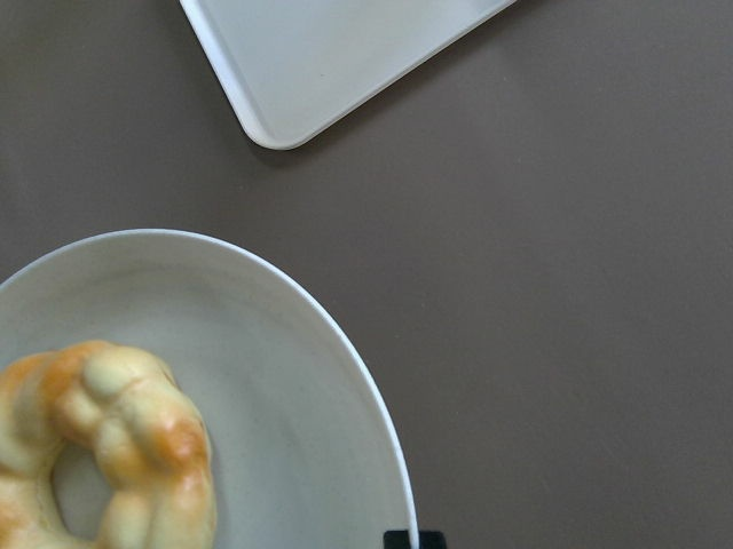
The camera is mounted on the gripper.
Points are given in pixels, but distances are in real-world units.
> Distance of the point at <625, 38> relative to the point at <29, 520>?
388 millimeters.
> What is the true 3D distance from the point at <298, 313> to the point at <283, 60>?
270 millimeters.
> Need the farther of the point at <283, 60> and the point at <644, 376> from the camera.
The point at <283, 60>.
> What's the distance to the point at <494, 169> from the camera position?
337 millimeters.
